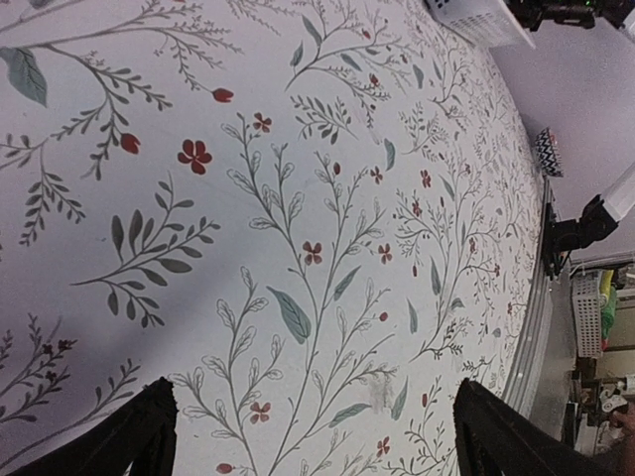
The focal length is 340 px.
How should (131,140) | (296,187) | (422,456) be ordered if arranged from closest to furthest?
1. (131,140)
2. (296,187)
3. (422,456)

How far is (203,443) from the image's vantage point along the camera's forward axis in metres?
0.123

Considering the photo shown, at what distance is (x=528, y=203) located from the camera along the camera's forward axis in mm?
515

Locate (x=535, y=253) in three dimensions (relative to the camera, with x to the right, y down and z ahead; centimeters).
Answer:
(37.9, 3.5, 49.6)

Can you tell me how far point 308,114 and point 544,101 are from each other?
70.7cm

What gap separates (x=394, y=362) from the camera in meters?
0.210

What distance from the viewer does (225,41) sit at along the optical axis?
0.167 m

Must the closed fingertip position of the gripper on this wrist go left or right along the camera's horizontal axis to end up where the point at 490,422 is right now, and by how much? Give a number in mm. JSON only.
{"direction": "right", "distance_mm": 45}

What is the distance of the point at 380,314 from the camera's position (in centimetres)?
20.9

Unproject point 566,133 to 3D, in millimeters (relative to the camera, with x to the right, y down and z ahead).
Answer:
(592, -234, 621)

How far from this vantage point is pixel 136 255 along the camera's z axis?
123 millimetres

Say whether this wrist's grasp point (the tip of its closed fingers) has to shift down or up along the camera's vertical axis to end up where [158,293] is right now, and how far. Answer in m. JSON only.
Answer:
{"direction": "up", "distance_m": 0.027}

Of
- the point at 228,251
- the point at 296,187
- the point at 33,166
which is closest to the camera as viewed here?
the point at 33,166

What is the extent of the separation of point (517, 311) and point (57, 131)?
19.41 inches

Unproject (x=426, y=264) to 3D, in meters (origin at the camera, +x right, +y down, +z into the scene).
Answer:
(0.087, 0.024, 0.252)

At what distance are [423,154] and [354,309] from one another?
15.9cm

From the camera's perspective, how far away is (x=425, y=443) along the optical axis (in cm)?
22.1

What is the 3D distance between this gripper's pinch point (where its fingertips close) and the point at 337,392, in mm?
91

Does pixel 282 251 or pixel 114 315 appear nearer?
pixel 114 315

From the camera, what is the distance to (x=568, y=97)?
569 mm

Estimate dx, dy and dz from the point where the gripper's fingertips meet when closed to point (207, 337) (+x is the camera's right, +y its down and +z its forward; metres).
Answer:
(-0.046, -0.007, 0.043)

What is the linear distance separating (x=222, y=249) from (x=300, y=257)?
0.044 metres

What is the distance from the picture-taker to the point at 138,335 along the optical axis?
0.117m

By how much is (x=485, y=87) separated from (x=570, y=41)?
0.998 ft

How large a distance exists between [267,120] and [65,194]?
110mm

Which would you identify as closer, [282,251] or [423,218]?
[282,251]

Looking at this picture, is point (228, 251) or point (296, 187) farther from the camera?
point (296, 187)
